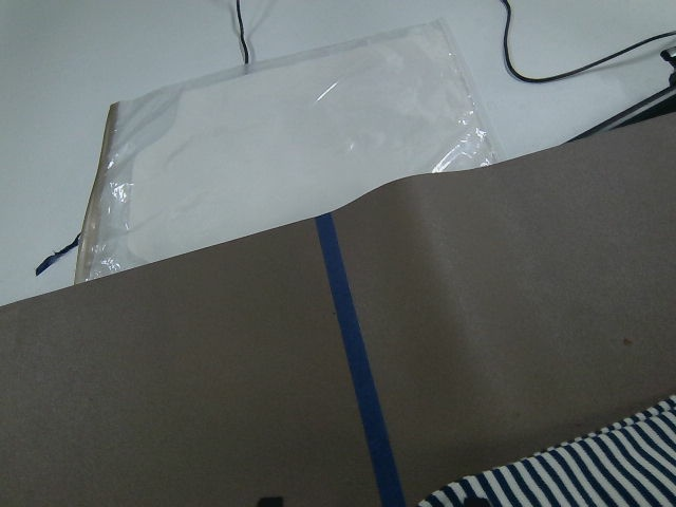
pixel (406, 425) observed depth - 8.8 inches
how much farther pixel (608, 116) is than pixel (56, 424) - 6.1 inches
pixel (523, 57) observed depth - 18.4 inches
